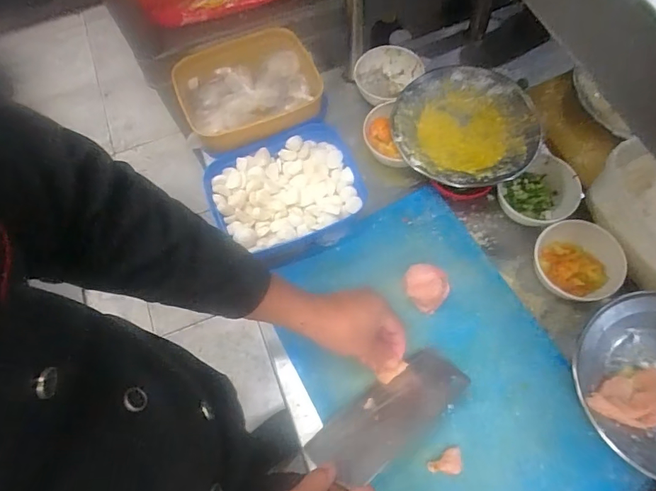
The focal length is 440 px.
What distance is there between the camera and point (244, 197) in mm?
639

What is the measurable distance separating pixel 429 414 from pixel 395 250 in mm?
223

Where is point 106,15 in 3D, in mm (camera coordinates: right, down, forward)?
(-331, -344, 664)

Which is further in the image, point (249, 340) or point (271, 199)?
point (249, 340)

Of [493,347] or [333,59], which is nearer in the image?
[493,347]

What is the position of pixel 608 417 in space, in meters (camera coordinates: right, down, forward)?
(0.301, 0.184, 0.477)

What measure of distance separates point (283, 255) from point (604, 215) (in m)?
0.431

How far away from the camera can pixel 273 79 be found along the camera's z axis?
703mm

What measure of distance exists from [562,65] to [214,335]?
1.241 meters

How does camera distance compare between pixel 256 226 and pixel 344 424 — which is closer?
pixel 344 424

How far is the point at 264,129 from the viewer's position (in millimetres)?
652

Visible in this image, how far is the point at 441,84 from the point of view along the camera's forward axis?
66.7 cm

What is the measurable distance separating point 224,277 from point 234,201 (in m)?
0.217

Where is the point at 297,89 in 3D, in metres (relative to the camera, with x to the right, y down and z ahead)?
(-0.047, -0.243, 0.691)

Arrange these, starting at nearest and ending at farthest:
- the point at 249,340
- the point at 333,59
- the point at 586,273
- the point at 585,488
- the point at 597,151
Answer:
the point at 585,488, the point at 586,273, the point at 597,151, the point at 333,59, the point at 249,340

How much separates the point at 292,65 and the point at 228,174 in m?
0.207

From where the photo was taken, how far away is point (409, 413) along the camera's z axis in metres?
0.499

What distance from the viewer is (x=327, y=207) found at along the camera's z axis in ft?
2.073

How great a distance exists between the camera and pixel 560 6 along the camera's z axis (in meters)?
0.831

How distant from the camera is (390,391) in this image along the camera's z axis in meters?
0.528

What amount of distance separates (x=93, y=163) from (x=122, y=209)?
0.047 meters

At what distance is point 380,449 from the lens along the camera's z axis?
0.475m

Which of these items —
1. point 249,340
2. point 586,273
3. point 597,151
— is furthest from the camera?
point 249,340
